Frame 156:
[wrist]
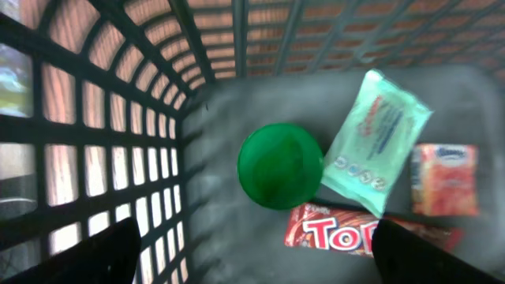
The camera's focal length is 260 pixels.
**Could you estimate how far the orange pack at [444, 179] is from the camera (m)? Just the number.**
0.255

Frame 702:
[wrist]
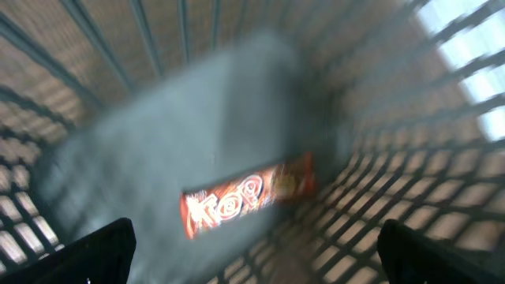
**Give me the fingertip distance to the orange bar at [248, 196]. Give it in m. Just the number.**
0.223

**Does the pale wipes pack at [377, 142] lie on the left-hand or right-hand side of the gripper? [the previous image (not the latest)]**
right

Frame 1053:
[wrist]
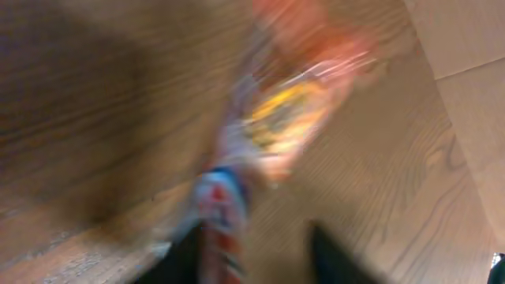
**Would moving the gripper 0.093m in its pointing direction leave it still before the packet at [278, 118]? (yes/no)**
Yes.

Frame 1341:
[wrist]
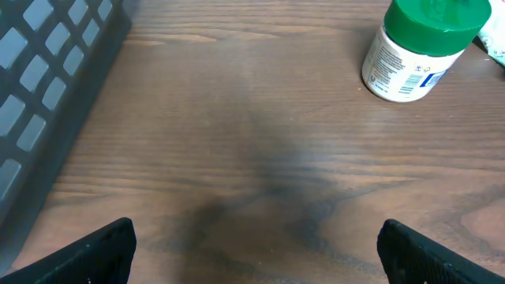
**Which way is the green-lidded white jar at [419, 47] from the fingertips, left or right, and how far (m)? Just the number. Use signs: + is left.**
-0.124

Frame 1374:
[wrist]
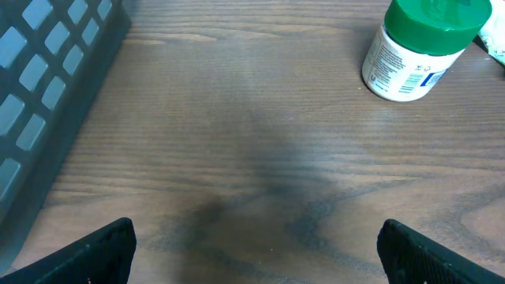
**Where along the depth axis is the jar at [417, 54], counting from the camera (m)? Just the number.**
0.195

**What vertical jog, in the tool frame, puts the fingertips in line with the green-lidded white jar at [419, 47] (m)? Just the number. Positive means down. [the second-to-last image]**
-0.052

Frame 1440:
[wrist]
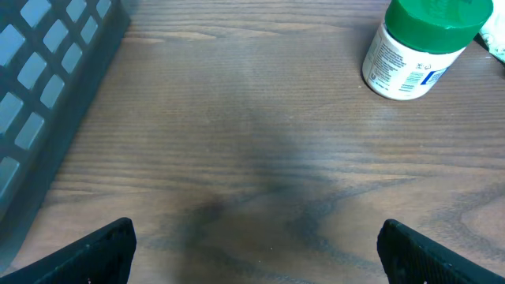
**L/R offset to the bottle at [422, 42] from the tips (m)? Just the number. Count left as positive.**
-0.125

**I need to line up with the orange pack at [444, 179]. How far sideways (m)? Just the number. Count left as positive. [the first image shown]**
-0.192

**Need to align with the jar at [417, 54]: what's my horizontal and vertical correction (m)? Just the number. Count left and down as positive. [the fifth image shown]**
[-0.126, -0.047]

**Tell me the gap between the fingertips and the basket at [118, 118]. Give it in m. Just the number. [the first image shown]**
0.114

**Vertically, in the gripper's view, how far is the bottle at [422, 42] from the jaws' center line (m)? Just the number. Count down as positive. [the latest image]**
-0.056

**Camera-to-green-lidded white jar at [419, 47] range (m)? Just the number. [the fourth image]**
0.190

